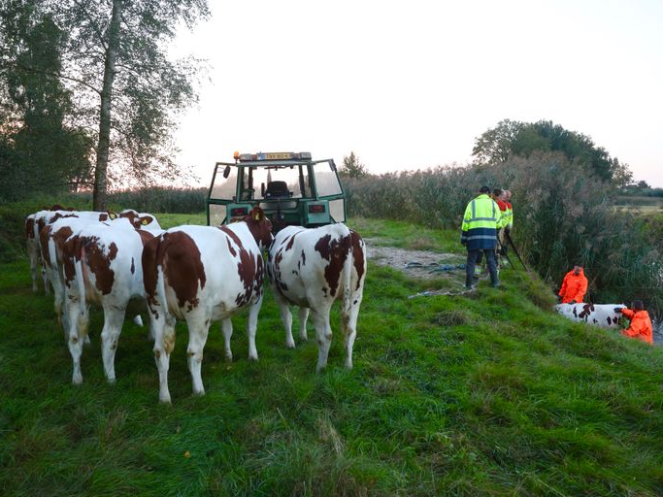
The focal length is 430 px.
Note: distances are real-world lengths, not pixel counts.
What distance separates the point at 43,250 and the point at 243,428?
14.9ft

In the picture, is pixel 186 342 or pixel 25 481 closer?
pixel 25 481

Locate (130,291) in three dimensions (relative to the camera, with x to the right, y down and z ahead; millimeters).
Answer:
(-1999, 431, 4375)

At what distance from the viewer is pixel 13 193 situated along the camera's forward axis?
473 inches

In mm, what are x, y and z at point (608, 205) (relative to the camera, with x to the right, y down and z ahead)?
(7440, -1161, 11336)

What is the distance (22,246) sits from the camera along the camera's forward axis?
38.1 ft

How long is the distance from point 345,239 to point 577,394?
2709 millimetres

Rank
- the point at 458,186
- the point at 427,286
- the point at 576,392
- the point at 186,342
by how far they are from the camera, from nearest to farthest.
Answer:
the point at 576,392 → the point at 186,342 → the point at 427,286 → the point at 458,186

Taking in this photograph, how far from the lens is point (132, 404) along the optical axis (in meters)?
3.86

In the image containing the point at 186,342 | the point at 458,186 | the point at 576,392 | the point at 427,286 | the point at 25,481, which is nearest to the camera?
the point at 25,481

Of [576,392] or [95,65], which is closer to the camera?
[576,392]

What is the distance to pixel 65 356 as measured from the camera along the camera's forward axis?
16.4 ft

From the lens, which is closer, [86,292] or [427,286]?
[86,292]

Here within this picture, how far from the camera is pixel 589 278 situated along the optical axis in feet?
35.1

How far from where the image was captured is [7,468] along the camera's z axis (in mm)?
2817

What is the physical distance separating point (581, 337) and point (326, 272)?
4011mm

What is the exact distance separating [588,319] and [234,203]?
711 centimetres

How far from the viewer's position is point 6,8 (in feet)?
34.7

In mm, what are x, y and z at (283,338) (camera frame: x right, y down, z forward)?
(-624, 1187, 5729)

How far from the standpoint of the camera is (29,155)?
1171 cm

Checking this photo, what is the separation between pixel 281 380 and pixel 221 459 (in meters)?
1.18

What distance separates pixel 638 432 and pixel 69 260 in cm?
554

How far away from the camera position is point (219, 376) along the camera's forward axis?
178 inches
